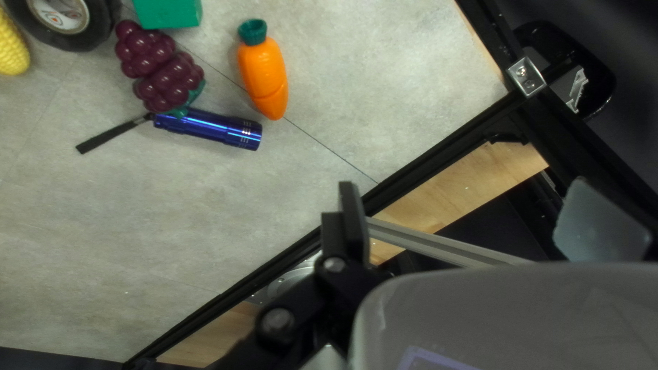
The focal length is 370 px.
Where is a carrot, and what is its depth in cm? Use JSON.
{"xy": [261, 64], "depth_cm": 26.6}
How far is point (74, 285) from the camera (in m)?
0.484
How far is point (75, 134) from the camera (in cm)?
32.1
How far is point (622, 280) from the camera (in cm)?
7.8
